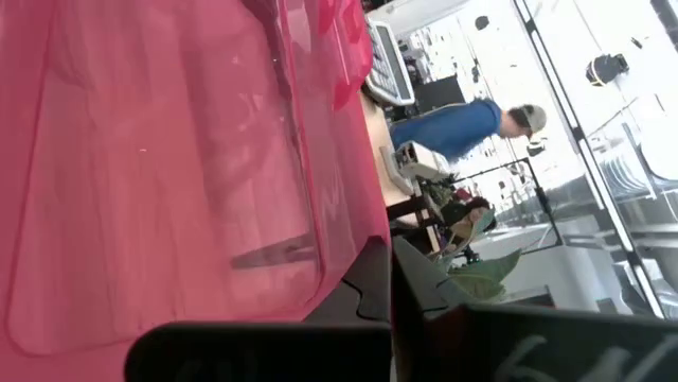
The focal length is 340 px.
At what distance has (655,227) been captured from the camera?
286.9 cm

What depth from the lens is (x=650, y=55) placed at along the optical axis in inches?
104.33

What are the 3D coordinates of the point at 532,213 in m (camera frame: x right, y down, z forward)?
(1.620, 0.181, 2.948)

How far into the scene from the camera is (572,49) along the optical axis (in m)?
3.03

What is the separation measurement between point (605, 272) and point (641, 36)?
1.97 metres

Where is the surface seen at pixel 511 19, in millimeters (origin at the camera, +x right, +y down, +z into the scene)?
(1601, -1659, 3271)

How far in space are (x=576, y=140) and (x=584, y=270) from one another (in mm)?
1169

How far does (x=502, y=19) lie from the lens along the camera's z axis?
328.5 cm

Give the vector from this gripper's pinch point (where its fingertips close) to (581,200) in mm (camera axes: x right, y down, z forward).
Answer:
(2151, 47, 3004)

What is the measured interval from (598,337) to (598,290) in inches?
150.75

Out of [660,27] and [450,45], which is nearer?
[660,27]

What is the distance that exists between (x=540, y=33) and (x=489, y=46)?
444mm

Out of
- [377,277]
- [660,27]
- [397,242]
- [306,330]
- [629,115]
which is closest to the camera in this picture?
[306,330]

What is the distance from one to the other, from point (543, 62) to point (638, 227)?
1.67 meters

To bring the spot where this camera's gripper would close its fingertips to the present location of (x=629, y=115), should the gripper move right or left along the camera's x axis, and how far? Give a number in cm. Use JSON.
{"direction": "right", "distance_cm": 240.0}

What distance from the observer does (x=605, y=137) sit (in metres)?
3.00

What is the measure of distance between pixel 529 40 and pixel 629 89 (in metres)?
0.93

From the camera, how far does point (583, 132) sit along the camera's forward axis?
10.102ft

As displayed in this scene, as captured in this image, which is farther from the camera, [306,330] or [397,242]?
[397,242]

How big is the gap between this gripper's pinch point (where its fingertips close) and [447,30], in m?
3.77

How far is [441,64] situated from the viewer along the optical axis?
3307mm

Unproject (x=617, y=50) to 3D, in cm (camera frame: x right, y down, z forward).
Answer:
(227.3, -118.5, 283.7)

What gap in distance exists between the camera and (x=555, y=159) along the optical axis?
3.13m

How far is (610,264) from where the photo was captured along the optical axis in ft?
9.96

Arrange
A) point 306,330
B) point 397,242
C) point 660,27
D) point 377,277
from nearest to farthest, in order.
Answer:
point 306,330, point 377,277, point 397,242, point 660,27

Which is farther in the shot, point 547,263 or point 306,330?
point 547,263

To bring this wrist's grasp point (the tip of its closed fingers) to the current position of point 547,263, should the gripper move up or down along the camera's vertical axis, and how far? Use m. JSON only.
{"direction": "down", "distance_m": 0.624}
